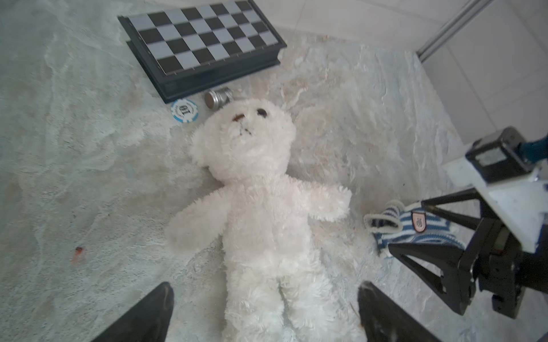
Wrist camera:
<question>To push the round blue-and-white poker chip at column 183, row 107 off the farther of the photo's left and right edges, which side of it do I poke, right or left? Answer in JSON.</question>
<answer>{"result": "left"}</answer>
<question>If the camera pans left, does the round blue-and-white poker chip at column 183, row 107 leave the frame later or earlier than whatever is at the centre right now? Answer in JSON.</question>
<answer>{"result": "later"}</answer>
